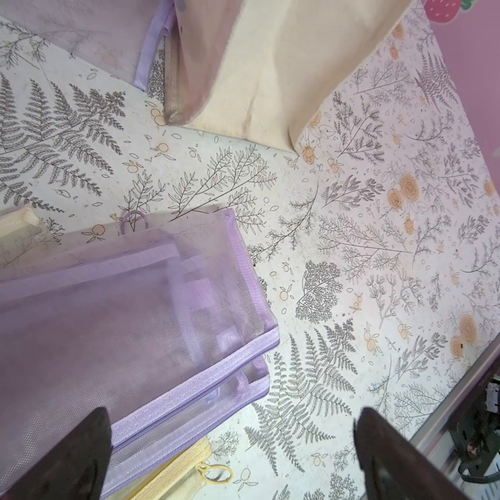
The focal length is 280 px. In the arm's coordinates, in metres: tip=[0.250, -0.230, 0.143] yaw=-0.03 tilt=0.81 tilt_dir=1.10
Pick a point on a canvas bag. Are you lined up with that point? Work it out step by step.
Canvas bag: at (257, 58)
Spot straight below the gripper: (165, 371)
Offset right in the image ≈ 0.042 m
Offset up in the image ≈ 0.219 m
Image right, in the arm's axes = (cos(yaw), sin(yaw)) = (cos(-0.03), sin(-0.03)) = (1.000, -0.030)
Image up, in the arm's axes = (-sin(yaw), cos(yaw)) = (0.030, 1.000)
Move = offset right · image right + offset up · image up = 0.042 · (1.000, -0.030) + 0.219 · (0.030, 1.000) = (0.049, 0.218) m
New position = tip + move = (0.250, -0.230) + (0.049, 0.218) = (0.299, -0.012) m
Length of the move = √(0.049² + 0.218²) = 0.223 m
Lined up (within 0.02 m)? 0.223 ≥ 0.02, so no
